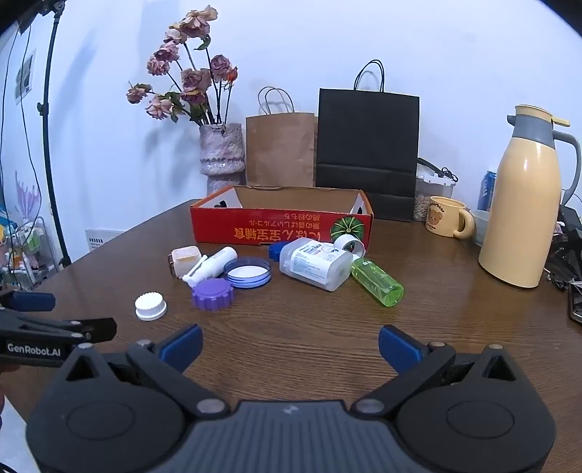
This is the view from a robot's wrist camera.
The green bottle at (386, 289): how wide (cm)? -> 3.2
